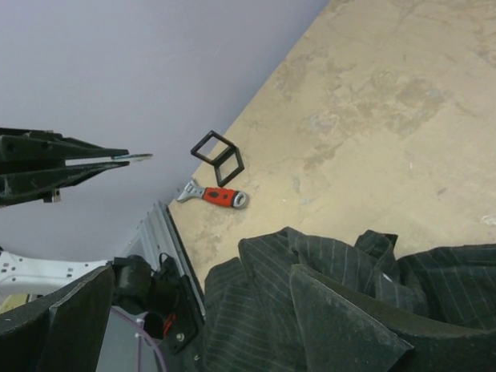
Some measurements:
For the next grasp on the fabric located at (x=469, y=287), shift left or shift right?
Right.
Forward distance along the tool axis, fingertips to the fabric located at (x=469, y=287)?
3.4 inches.
